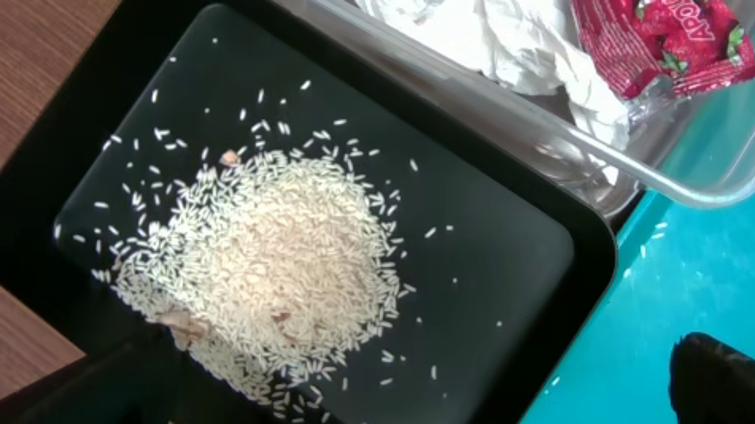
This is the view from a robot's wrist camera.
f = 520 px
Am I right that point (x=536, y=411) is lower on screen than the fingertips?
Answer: Yes
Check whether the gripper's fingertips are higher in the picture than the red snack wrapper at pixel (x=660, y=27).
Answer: No
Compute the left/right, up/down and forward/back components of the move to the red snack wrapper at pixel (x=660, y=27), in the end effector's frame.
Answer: Right 9.5 cm / up 3.3 cm / forward 14.3 cm
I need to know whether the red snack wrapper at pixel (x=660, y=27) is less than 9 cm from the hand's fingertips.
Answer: No
